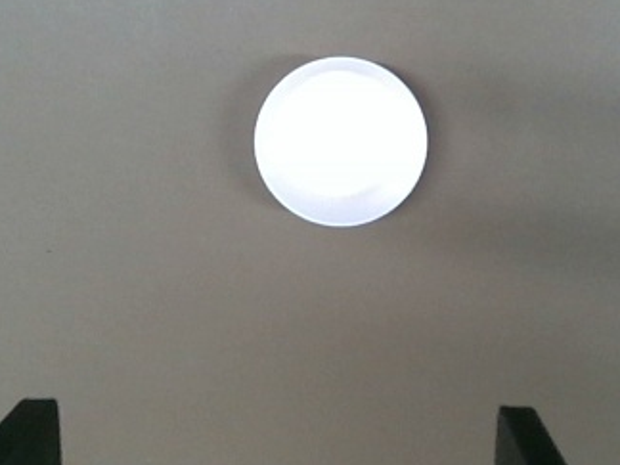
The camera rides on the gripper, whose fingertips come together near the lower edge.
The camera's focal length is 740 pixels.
**Question:** left/right distance from the fingertips to the white bowl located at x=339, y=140
In metres, please.
**Answer:** 0.020 m right

**Question:** How far in front of the tool tip does the white bowl sit along the approach axis, ignoring sideways offset (metres)?
**Answer:** around 0.395 m

